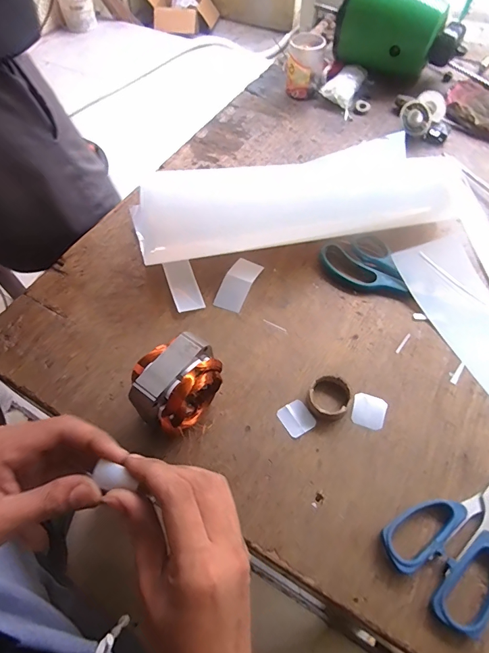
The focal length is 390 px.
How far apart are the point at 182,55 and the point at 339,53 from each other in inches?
68.13

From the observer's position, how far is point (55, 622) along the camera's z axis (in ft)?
1.321

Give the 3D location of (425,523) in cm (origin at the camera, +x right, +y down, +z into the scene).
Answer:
(15.3, 16.6, 32.8)

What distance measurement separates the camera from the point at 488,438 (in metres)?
0.364

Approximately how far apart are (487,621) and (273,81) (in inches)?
31.43

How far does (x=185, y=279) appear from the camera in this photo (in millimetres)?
465

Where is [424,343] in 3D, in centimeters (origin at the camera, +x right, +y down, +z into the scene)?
(19.4, 1.9, 41.9)

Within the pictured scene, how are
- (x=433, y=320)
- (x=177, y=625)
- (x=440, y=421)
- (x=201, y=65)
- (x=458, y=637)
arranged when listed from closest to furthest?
1. (x=177, y=625)
2. (x=458, y=637)
3. (x=440, y=421)
4. (x=433, y=320)
5. (x=201, y=65)

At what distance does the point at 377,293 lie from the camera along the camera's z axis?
0.452m

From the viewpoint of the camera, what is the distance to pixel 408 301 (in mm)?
445

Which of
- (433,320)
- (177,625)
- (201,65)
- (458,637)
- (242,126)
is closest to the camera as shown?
(177,625)

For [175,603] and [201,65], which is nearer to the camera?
[175,603]

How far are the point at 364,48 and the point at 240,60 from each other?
1.679 metres

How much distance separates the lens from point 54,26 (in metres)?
2.171

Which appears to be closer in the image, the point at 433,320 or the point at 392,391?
the point at 392,391

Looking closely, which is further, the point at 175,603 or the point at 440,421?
the point at 440,421

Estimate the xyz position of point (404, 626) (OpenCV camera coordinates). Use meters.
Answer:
(0.120, 0.225, 0.292)

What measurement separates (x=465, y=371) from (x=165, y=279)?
344 mm

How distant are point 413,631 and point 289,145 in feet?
1.974

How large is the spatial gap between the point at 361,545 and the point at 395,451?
0.087 meters

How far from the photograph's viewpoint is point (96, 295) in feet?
1.525

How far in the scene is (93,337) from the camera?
43.3 centimetres

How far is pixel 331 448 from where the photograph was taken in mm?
362
